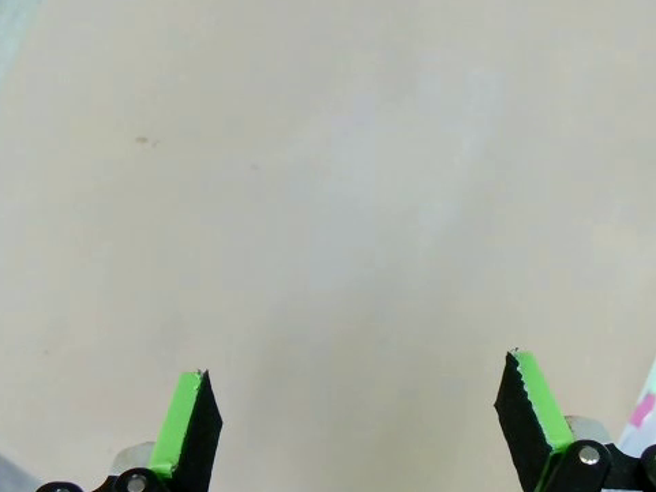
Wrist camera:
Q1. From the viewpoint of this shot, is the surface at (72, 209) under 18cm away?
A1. no

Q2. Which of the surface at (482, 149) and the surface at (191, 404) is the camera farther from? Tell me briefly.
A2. The farther one is the surface at (482, 149).

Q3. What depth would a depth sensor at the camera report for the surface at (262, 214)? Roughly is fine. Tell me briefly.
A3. Approximately 35cm.

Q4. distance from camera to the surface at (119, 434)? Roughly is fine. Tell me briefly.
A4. Looks like 36cm.

